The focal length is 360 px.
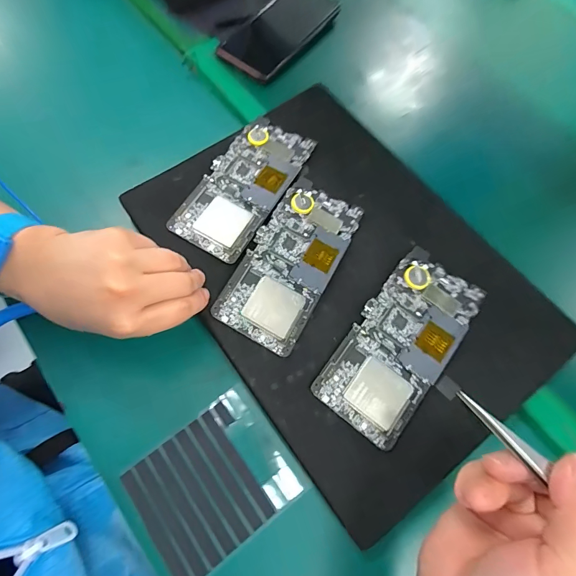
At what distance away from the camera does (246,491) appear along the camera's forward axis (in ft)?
0.910

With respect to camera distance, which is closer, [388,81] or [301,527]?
[301,527]

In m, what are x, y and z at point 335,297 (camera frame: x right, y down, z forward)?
(0.040, 0.008, 0.311)

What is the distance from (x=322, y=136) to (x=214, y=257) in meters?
0.171

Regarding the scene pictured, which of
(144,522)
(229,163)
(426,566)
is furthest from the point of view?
(229,163)

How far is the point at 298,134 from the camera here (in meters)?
0.361

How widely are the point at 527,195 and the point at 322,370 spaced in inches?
25.29

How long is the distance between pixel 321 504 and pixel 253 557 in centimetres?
6.1

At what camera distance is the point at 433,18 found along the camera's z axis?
0.525 metres

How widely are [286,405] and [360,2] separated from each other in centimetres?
53.3

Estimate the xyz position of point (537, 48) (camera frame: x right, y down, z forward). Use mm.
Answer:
(368, -356, 558)

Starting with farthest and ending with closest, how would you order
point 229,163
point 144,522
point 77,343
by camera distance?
point 229,163
point 77,343
point 144,522

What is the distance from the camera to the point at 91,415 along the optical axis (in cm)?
28.2

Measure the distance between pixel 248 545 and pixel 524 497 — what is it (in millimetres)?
182

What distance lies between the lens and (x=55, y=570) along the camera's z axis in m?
0.193

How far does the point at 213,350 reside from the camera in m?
0.311

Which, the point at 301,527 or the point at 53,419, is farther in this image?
the point at 53,419

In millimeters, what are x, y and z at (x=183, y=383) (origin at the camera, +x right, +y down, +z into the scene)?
(-90, 82, 301)

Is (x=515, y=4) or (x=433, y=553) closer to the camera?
(x=433, y=553)

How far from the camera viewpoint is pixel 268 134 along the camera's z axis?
356mm

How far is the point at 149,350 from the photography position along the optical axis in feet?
1.020

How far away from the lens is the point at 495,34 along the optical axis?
54.7 cm

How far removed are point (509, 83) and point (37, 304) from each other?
723 mm
